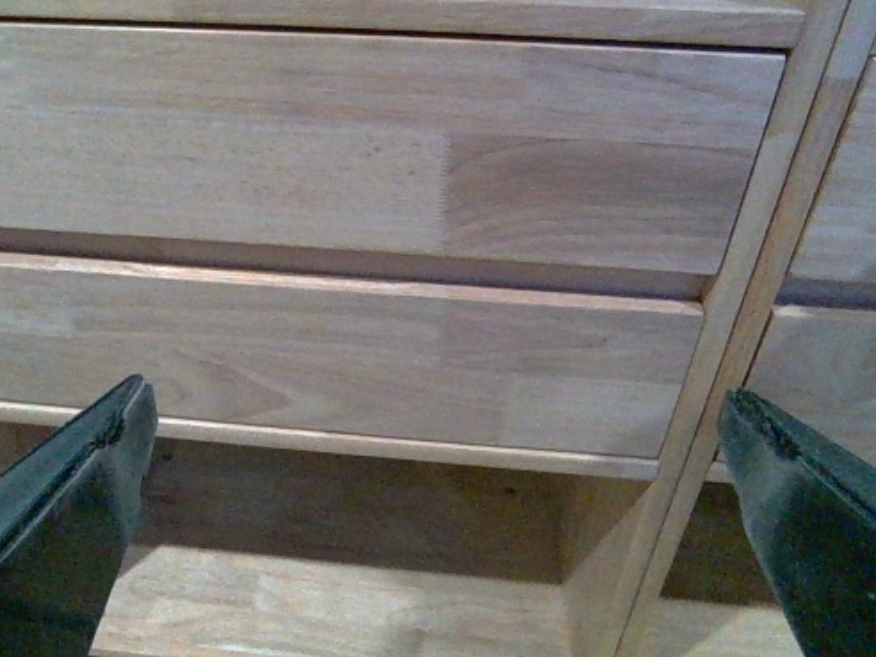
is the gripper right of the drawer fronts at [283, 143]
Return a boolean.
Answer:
True
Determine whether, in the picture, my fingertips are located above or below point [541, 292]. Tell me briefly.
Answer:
The fingertips appear below point [541, 292] in the picture.
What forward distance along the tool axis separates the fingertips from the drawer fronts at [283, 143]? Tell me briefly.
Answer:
Around 30.4 centimeters forward.
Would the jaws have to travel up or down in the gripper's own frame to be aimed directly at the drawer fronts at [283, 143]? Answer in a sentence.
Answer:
The gripper should go down.
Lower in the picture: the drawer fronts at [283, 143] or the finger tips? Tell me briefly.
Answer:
The finger tips are lower in the picture.
